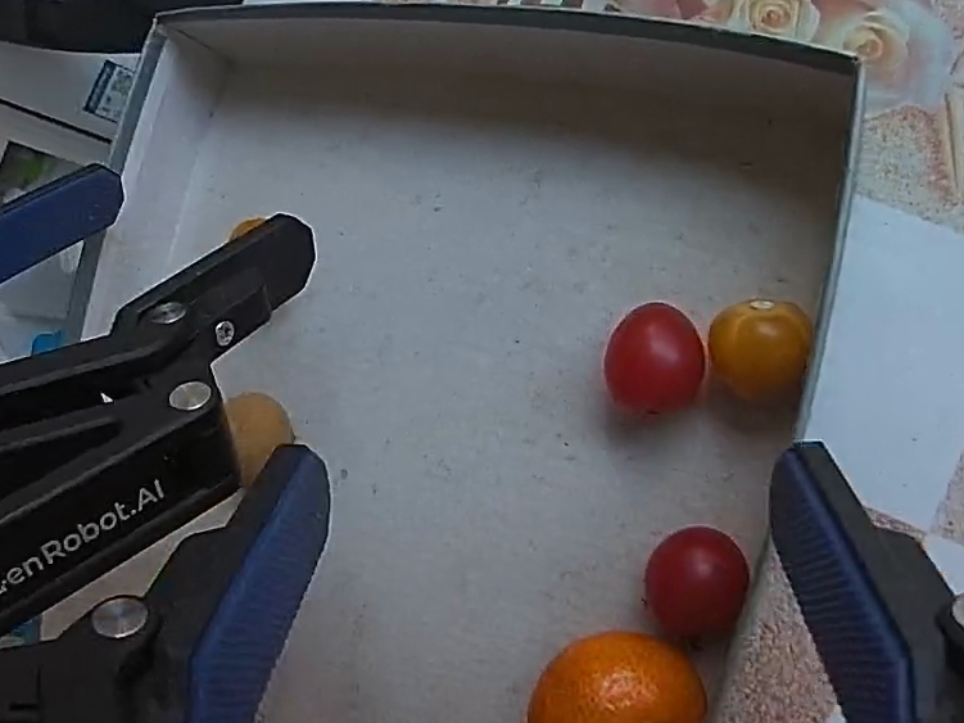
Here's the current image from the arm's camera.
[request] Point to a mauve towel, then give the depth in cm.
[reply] not in this picture
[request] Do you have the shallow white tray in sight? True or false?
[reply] true
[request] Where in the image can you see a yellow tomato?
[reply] [760, 347]
